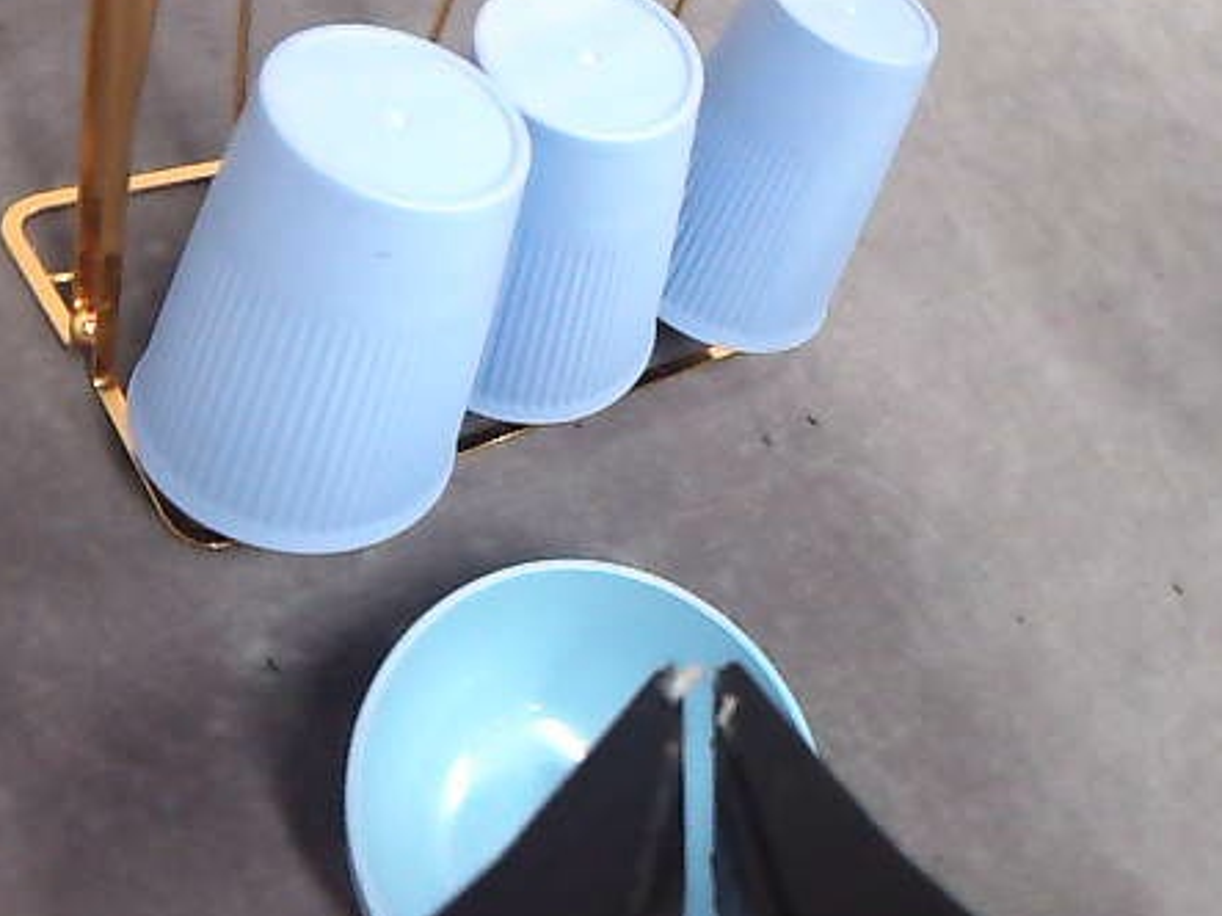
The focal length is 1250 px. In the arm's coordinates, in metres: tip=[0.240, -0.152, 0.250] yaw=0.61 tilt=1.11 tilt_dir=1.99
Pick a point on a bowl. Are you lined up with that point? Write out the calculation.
Bowl: pixel (486, 751)
Spot straight below the gripper: below the picture
Gap right in the picture ≈ 0.016 m
Gap up in the picture ≈ 0.093 m
Picture right, in the arm's axes = (cos(yaw), sin(yaw)) = (cos(0.61), sin(0.61)) = (0.820, 0.573)
Picture up, in the arm's axes = (-sin(yaw), cos(yaw)) = (-0.573, 0.820)
Move = gap right × picture right + gap up × picture up = 0.016 × (0.820, 0.573) + 0.093 × (-0.573, 0.820) = (-0.040, 0.085) m
Target = tip + move = (0.240, -0.152) + (-0.040, 0.085) = (0.200, -0.067) m
Distance to move = √((-0.040)² + 0.085²) = 0.094 m
Lined up (within 0.02 m)? 0.094 ≥ 0.02, so no
